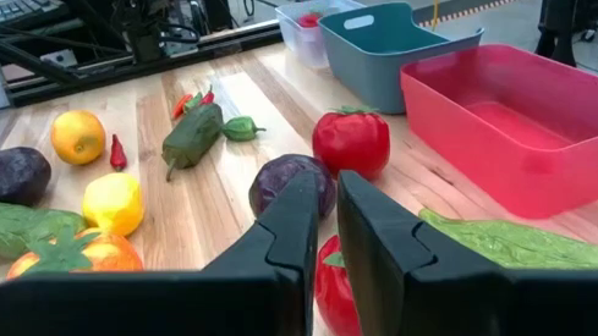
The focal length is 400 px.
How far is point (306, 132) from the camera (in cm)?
44.8
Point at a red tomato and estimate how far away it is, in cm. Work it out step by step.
Position in the image: (350, 139)
Opposite edges: (312, 138), (390, 146)
Span in the image = sqrt((390 - 312)**2 + (146 - 138)**2) = 78 px
Actual span ~ 6.5 cm
Distance from the camera = focal length * actual span / span in the image = 400 * 6.5 / 78 = 33.3 cm
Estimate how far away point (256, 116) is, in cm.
50.0
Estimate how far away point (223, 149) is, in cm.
44.1
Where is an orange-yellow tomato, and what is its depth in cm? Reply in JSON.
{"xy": [110, 253], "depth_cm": 24.3}
